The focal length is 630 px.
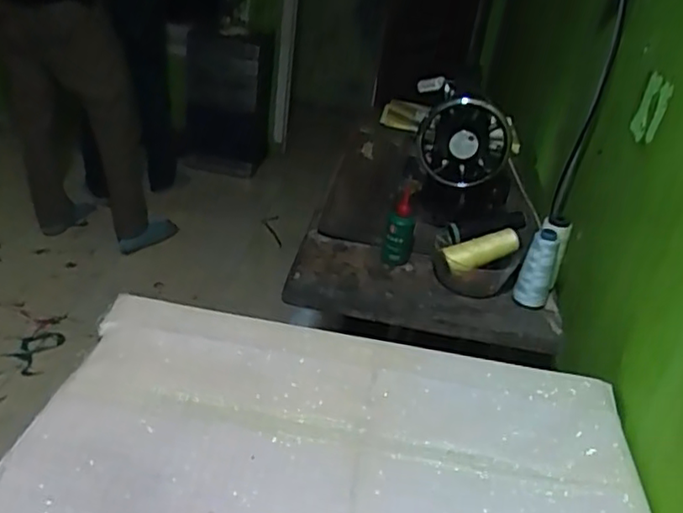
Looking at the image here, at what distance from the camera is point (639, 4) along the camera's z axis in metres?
0.84

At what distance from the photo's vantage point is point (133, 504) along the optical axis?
555 mm

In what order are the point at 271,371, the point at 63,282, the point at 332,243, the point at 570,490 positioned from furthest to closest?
the point at 63,282, the point at 332,243, the point at 271,371, the point at 570,490

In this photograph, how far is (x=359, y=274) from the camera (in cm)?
91.2

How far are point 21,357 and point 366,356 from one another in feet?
4.40

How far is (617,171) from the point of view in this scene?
34.76 inches

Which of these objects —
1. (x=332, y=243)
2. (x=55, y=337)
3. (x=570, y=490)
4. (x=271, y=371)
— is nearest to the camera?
(x=570, y=490)

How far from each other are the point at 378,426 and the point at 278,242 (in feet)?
5.76

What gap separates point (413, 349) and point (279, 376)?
170 mm

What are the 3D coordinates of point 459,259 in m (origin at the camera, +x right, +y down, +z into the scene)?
(0.164, 0.005, 0.885)

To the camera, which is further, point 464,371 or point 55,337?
point 55,337

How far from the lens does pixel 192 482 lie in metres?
0.58

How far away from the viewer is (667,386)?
64.3cm

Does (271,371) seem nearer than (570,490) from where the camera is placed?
No

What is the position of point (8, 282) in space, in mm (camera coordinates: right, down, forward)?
(-1052, 82, 2003)

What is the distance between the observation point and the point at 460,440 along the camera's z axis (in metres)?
0.66

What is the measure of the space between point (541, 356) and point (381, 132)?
0.67m

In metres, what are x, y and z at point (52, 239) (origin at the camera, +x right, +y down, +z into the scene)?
(-1.013, -0.059, 2.221)

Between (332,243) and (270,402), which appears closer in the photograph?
(270,402)

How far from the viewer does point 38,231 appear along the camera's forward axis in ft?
7.39

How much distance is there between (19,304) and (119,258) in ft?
1.39

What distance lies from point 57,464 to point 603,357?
24.20 inches

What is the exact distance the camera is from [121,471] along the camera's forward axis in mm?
581
